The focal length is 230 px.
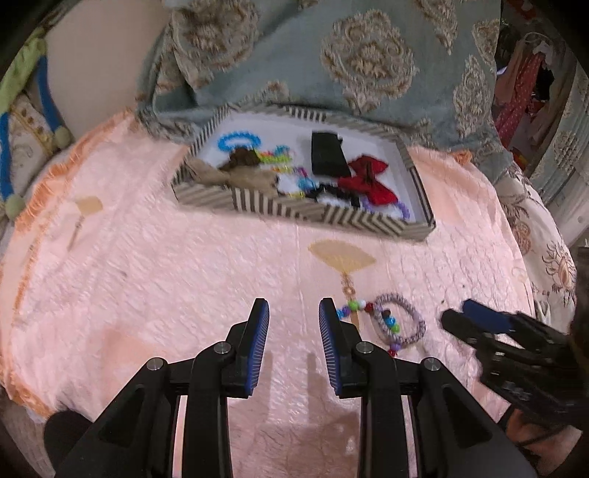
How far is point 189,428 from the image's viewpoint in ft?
0.132

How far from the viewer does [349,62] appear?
1.046 feet

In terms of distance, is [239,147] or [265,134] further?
[265,134]

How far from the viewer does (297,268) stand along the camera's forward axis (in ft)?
0.749

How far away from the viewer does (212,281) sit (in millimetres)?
205

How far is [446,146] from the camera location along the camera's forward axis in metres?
0.417

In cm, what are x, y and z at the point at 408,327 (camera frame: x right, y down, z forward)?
(11.6, 8.3, 20.1)

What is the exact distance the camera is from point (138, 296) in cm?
17.6

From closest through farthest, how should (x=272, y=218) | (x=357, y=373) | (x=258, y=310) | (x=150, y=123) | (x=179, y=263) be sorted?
(x=357, y=373) → (x=258, y=310) → (x=179, y=263) → (x=272, y=218) → (x=150, y=123)

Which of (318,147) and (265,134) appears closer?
(318,147)

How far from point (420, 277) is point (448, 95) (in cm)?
44.8

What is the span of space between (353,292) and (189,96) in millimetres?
457

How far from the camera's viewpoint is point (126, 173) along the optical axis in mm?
276

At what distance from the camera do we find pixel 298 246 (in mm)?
243

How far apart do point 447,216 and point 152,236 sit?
16.88 inches

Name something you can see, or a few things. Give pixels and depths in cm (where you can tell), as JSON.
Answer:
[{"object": "black pouch", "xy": [328, 156], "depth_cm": 30.3}, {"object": "grey-purple bracelet", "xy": [409, 325]}, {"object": "blue bead bracelet", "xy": [238, 142]}, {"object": "multicoloured bead bracelet", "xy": [385, 324]}, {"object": "striped tray", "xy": [295, 211], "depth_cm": 25.2}, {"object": "red bow", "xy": [370, 182], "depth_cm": 29.2}]

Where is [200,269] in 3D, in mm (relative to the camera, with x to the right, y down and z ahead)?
(-92, 22, 209)

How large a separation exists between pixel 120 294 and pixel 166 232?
0.290ft
